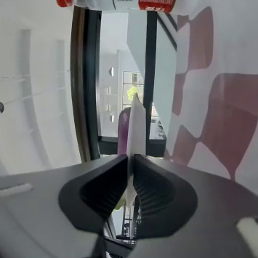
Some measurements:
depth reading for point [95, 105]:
34.7 centimetres
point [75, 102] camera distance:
33.3 centimetres
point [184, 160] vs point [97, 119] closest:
point [184, 160]
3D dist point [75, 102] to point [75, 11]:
29.3 centimetres
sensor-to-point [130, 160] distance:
11.1 centimetres
